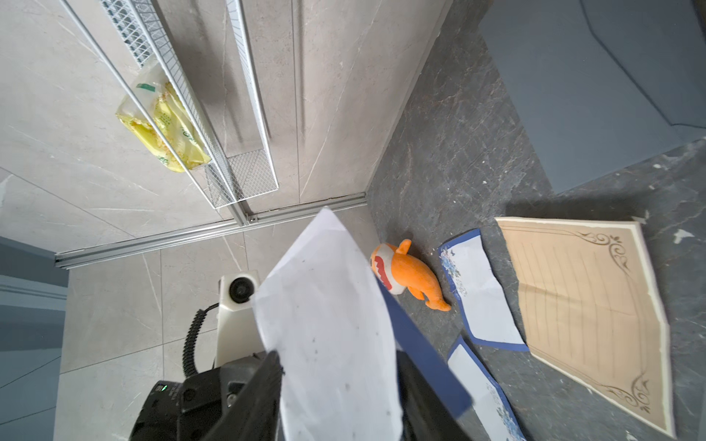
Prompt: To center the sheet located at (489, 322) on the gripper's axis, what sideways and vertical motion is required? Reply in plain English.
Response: Move 9.3 inches to the right and 8.8 inches down.

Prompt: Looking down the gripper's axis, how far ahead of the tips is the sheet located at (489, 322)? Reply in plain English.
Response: Approximately 8.8 inches.

